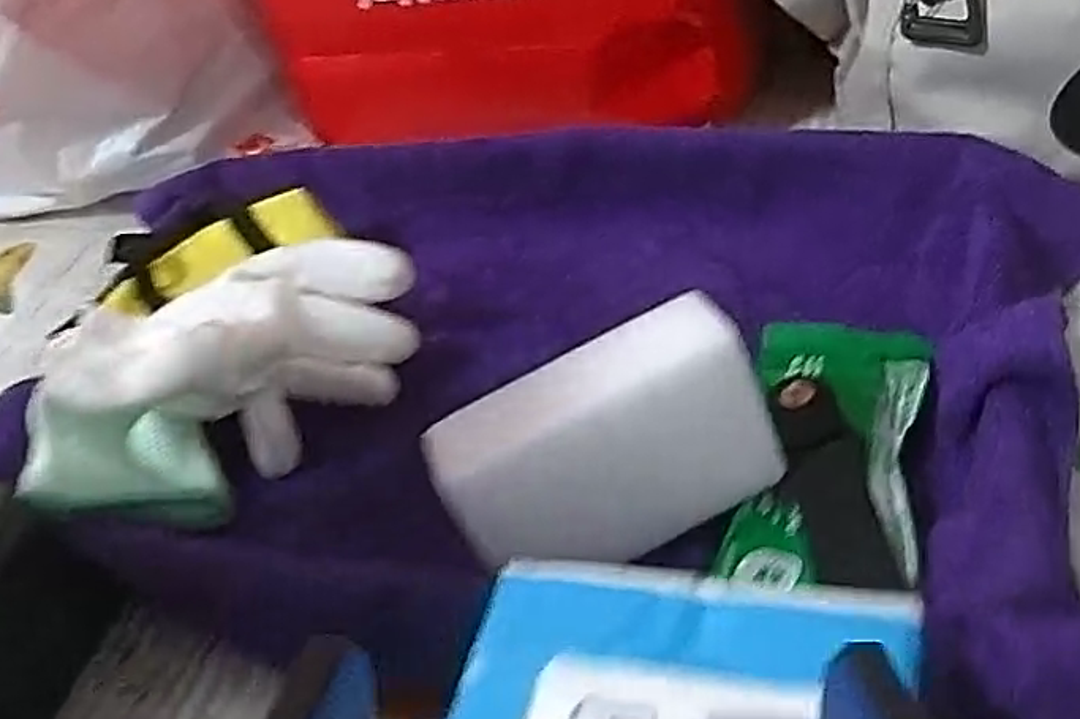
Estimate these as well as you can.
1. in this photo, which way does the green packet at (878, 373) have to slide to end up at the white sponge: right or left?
left
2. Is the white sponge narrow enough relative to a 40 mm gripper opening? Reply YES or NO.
NO.
